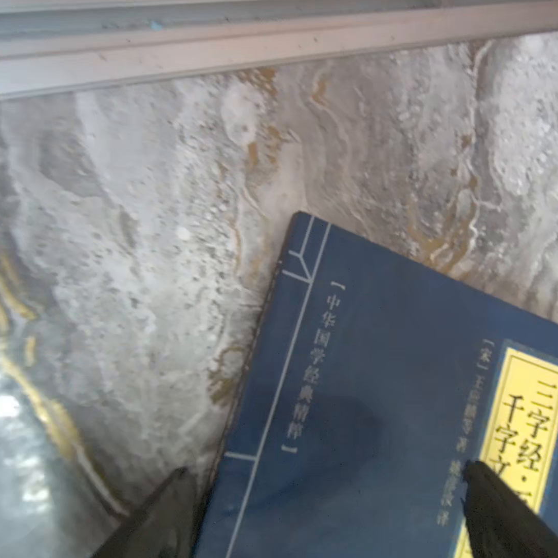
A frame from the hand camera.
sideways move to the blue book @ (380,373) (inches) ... right: 0.7
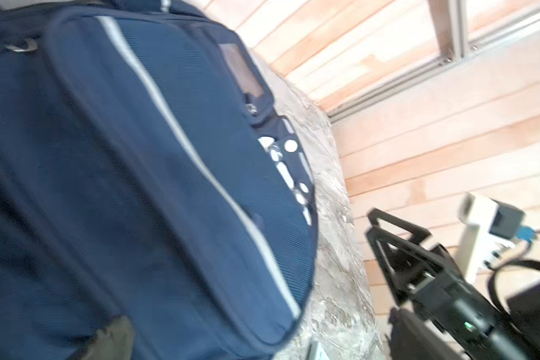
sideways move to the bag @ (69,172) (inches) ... left: 3.6
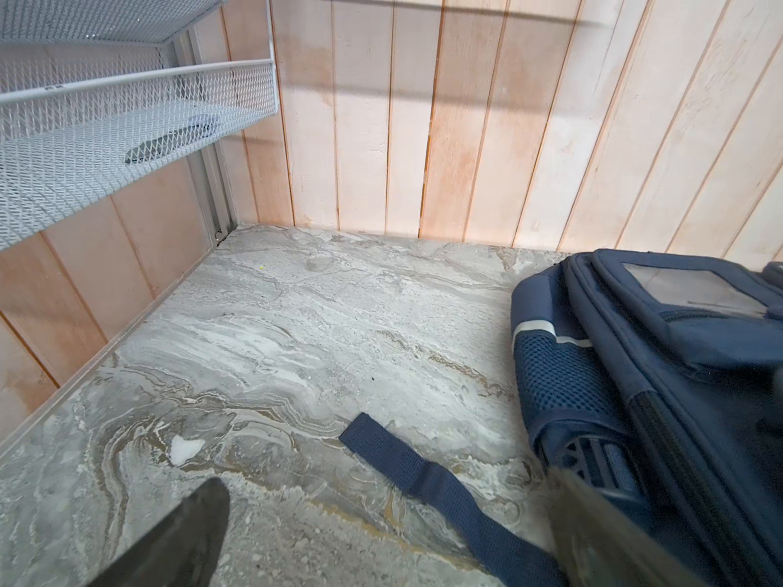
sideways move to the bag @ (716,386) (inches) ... right: 6.5
